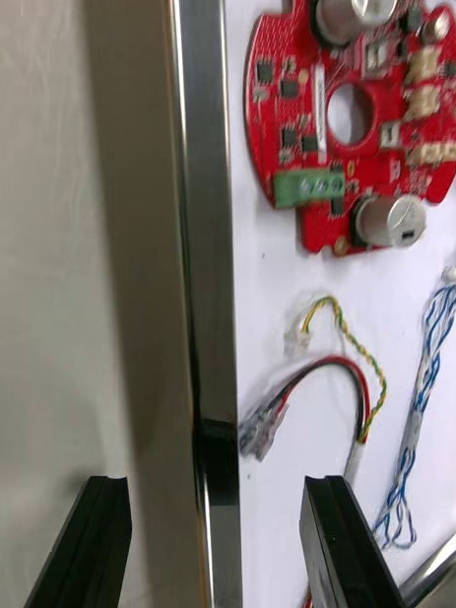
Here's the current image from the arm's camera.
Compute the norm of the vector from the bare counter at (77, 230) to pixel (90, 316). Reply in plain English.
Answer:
Roughly 22 mm.
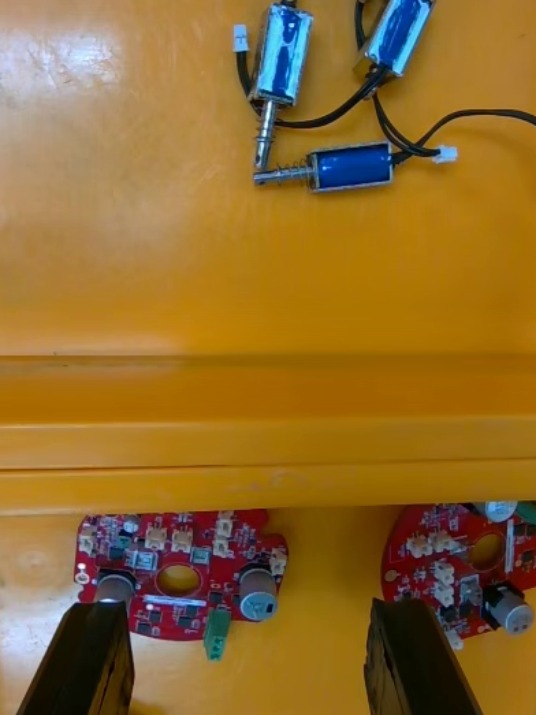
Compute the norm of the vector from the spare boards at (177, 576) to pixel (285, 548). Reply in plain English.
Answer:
Roughly 51 mm.
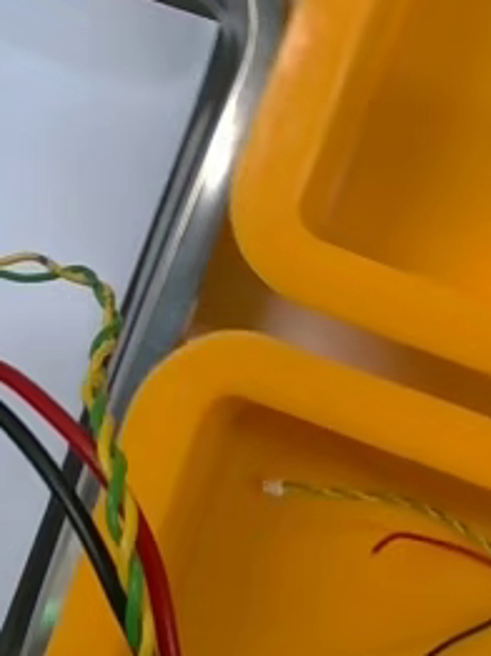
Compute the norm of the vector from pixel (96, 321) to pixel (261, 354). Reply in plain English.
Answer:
Roughly 83 mm.
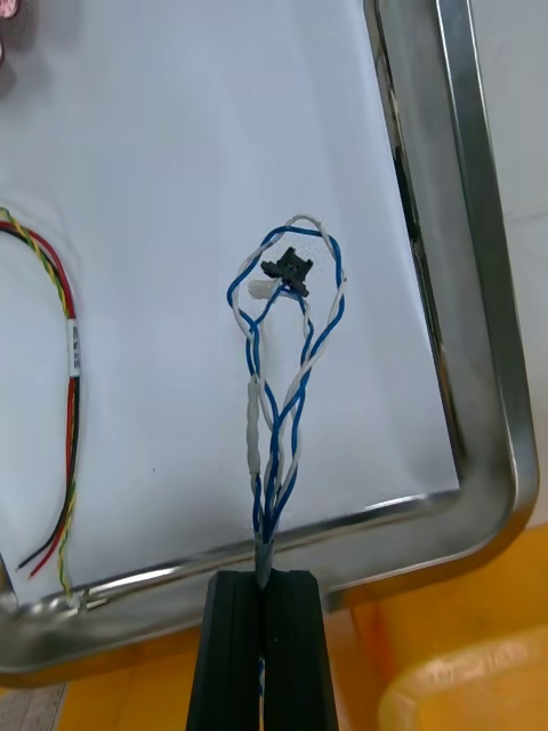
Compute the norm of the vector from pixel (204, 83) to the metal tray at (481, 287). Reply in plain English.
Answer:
Roughly 126 mm.
